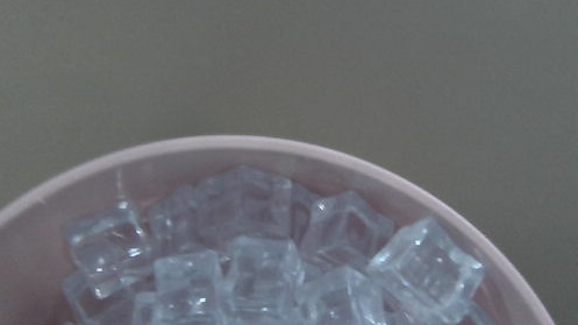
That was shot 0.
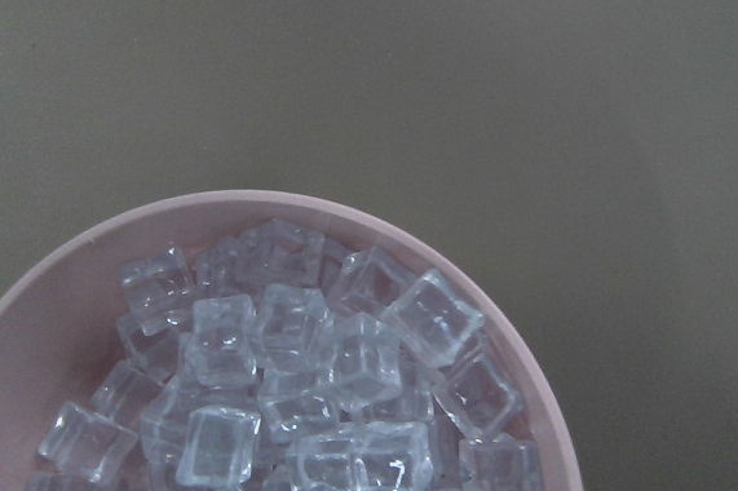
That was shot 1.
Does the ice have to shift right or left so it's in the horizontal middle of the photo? right
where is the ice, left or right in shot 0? right
